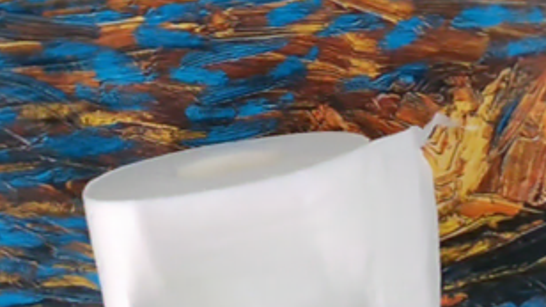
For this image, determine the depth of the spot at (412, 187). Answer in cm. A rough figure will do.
30

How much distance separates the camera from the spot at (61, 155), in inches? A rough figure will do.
14

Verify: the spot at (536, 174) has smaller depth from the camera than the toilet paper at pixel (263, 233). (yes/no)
No.

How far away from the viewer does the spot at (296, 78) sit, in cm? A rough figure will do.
35

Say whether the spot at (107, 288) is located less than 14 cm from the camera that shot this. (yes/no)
No.

